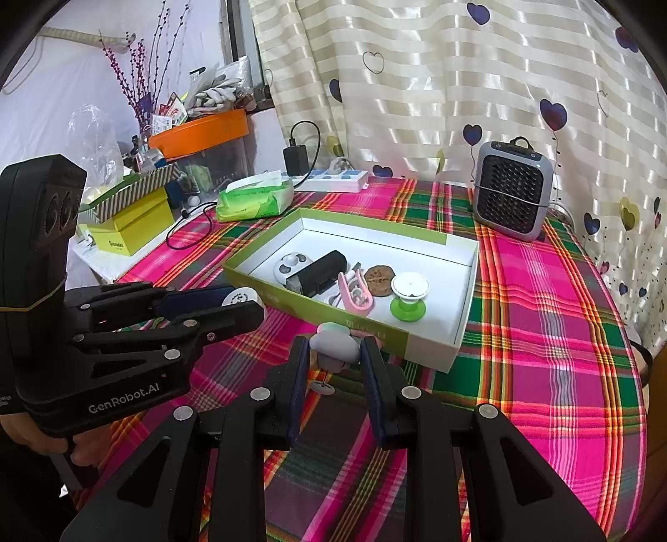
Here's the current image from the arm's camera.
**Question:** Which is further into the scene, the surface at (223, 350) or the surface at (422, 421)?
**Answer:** surface at (223, 350)

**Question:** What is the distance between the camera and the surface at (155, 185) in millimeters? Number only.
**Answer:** 421

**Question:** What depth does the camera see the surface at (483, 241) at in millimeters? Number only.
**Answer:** 309

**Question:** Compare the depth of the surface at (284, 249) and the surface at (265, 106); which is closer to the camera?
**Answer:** surface at (284, 249)

